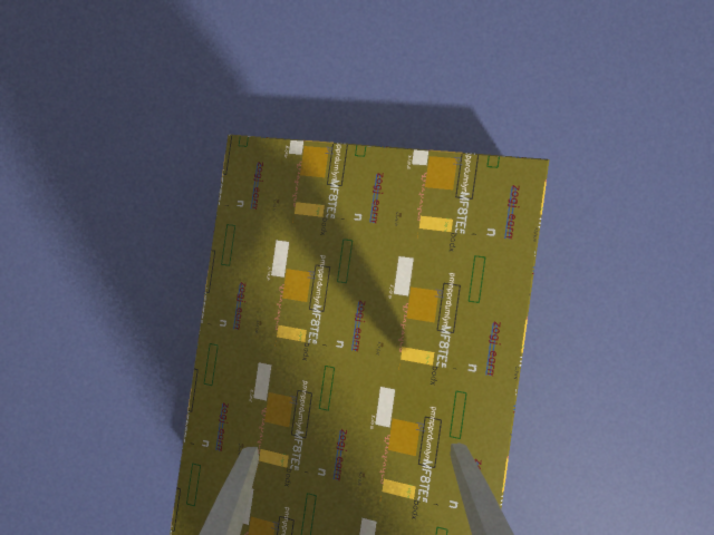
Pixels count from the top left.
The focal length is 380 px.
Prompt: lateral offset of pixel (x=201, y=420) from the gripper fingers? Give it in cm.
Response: 6.8 centimetres left

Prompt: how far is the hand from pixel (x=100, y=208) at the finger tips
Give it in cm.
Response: 21.6 centimetres

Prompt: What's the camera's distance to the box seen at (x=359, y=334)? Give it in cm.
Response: 15.8 centimetres

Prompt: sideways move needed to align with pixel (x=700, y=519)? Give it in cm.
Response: 15.6 centimetres right

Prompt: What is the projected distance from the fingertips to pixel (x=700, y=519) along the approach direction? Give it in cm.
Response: 2.9 centimetres

